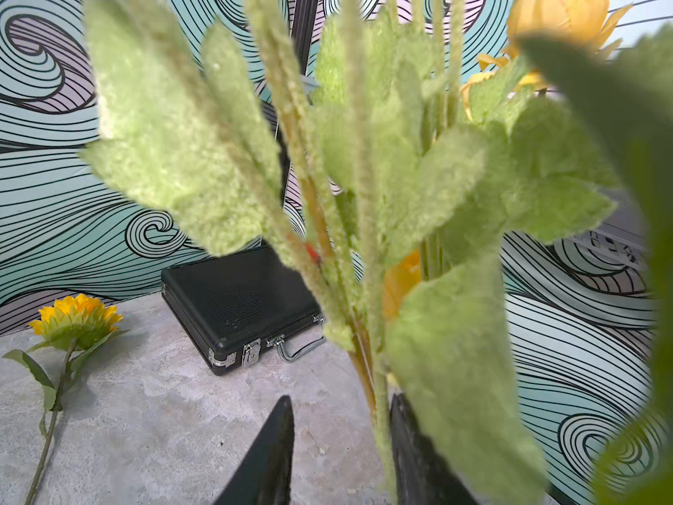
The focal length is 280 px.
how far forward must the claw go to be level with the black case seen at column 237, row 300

33.6 centimeters.

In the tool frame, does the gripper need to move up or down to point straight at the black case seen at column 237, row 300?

Down.

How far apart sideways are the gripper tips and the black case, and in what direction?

Left by 17.3 centimeters.

